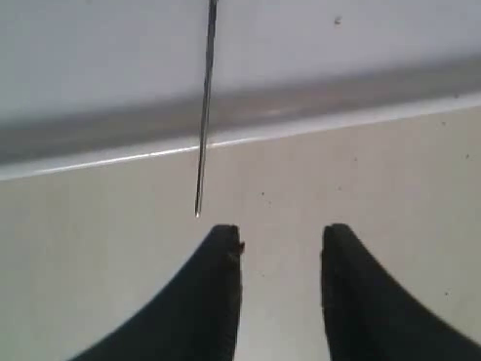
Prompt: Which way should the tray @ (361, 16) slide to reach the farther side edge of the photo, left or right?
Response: left

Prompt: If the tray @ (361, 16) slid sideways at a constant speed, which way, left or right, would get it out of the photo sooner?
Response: right

